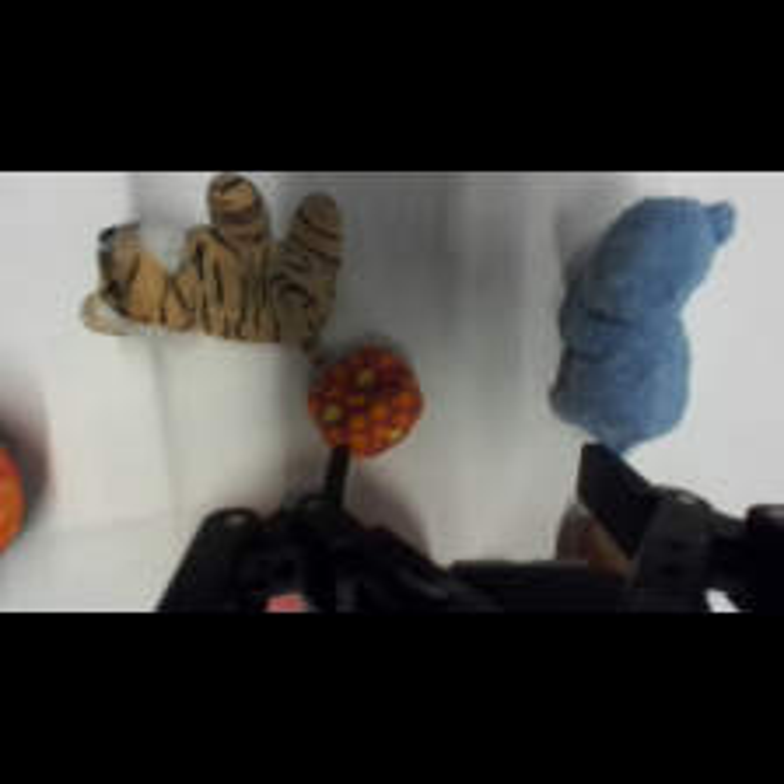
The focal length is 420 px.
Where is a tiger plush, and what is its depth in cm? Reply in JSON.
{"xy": [225, 278], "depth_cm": 20.4}
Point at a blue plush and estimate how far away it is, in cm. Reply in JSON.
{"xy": [628, 362], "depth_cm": 25.9}
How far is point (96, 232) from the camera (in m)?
0.26
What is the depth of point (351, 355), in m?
0.27
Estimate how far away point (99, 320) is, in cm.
23.2
